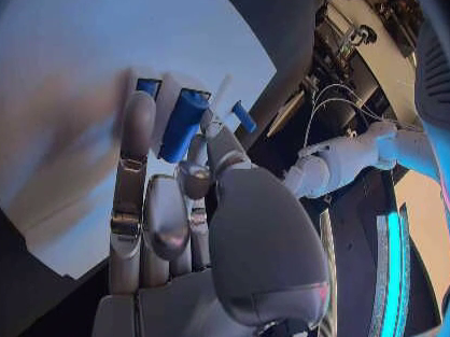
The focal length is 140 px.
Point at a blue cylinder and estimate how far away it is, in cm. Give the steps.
Location: (186, 115)
Edge pixels: (169, 120), (196, 131)
Span in pixels = √((196 - 169)² + (131 - 120)²) = 29 px
Actual span ≈ 2.5 cm
Distance from the camera = focal length · actual span / span in pixels = 140 · 2.5 / 29 = 12.1 cm
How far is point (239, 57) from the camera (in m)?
0.14
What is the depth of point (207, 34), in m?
0.10
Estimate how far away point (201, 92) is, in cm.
11.8
